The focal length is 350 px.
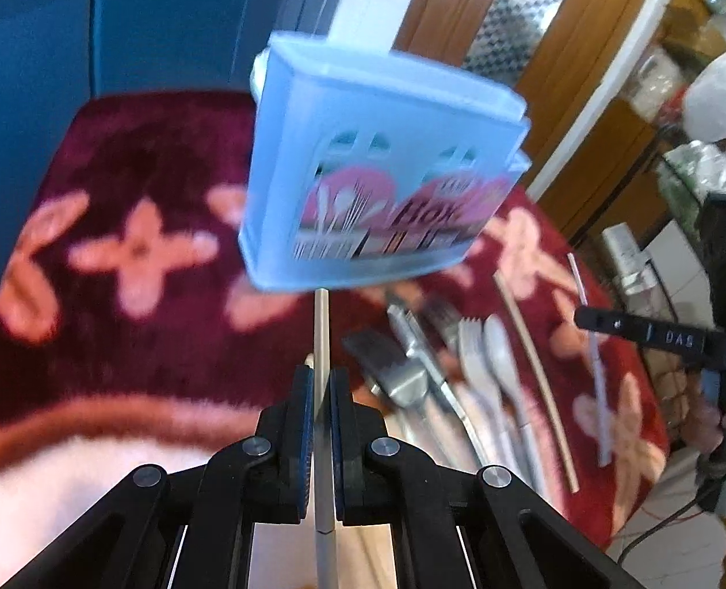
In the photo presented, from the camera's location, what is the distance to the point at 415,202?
0.194m

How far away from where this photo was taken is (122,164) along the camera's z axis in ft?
0.764

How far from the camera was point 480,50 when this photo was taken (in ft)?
3.888

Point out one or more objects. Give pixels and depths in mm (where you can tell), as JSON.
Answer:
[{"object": "wooden door", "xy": [534, 6]}, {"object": "maroon flowered cloth", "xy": [148, 339], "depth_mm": 162}, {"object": "light blue utensil box", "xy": [378, 178], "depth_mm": 170}, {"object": "thin white stick", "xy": [322, 328], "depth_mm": 137}, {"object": "tan stick", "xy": [534, 362], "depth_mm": 248}]

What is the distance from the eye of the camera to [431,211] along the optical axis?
0.209 meters

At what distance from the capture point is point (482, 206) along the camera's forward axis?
0.238 meters

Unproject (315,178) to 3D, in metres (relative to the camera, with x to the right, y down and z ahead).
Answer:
(-0.021, -0.054, 0.158)

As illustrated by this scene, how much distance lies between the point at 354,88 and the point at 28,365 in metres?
0.209

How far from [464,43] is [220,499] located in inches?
64.17

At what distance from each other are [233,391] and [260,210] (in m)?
0.098

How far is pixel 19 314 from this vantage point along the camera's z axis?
13.2 cm

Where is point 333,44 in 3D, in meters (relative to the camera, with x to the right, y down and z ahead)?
(-0.012, -0.134, 0.156)

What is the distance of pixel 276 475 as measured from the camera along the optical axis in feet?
0.244

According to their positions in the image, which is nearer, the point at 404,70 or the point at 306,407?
the point at 306,407

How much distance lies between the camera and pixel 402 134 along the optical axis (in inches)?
5.98

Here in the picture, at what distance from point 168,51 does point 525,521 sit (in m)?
0.794

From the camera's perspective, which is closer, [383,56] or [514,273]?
[383,56]

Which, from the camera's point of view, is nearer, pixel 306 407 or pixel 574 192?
pixel 306 407
